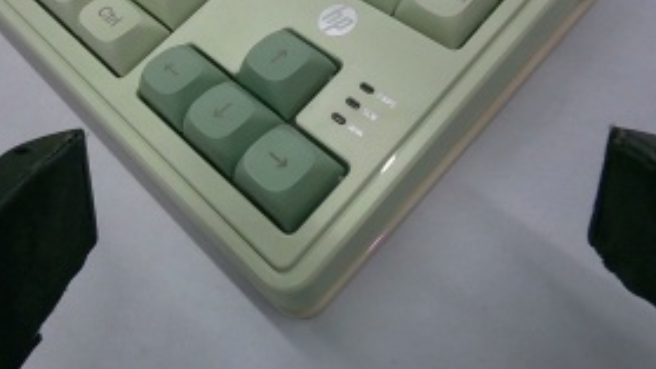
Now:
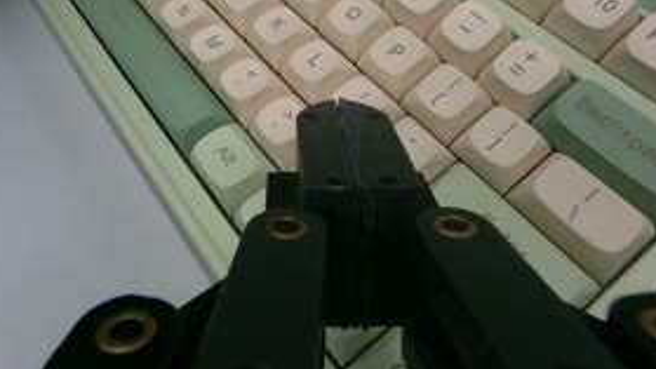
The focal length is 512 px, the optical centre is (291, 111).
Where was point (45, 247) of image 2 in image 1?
out of view
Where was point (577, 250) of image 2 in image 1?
out of view
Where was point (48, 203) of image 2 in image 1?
out of view
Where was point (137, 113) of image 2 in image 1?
out of view
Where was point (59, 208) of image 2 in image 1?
out of view
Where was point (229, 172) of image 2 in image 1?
out of view
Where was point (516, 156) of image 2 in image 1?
out of view
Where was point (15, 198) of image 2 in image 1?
out of view
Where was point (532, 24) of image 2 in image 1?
out of view
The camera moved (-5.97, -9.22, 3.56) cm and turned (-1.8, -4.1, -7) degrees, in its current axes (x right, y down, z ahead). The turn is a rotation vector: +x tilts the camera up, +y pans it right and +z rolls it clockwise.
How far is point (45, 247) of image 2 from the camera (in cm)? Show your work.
In image 1: out of view, so can't triangulate
Depth by eye: about 16.6 cm
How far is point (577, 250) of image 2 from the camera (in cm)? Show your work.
In image 1: out of view, so can't triangulate
Depth by eye: about 11.3 cm
